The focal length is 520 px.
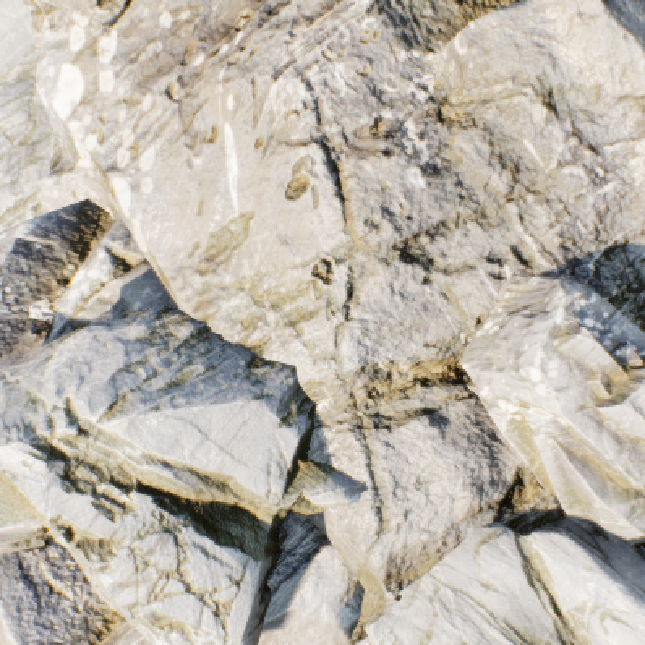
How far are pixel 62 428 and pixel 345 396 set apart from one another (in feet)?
14.7

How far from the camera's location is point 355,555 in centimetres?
856

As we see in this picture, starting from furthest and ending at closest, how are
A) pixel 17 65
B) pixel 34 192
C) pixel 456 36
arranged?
pixel 17 65
pixel 34 192
pixel 456 36

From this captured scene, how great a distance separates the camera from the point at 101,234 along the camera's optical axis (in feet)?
34.6

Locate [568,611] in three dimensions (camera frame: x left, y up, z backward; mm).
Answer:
(-3820, -4514, -7845)

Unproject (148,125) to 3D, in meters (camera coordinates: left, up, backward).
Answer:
(3.28, 3.68, -9.96)

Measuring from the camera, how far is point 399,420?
8574 millimetres

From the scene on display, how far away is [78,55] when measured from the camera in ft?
34.4

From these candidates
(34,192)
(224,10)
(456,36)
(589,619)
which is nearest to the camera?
(589,619)

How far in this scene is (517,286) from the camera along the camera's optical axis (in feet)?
28.1

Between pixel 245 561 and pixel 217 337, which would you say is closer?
pixel 245 561

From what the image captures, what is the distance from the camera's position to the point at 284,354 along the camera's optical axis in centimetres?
887

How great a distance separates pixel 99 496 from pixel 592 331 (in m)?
7.84

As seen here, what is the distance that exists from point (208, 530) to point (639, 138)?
9441 millimetres

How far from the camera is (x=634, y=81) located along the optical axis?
8.44 m

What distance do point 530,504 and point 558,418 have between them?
77.4 inches

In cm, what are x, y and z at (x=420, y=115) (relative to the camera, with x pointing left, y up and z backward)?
(-166, 347, -898)

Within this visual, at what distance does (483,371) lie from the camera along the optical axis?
813 cm

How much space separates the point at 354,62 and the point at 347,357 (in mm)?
4969

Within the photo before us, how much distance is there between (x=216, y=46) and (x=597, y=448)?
9.38 meters

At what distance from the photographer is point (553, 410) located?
7.33m

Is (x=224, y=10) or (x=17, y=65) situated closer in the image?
(x=224, y=10)

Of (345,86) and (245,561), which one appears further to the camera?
(345,86)
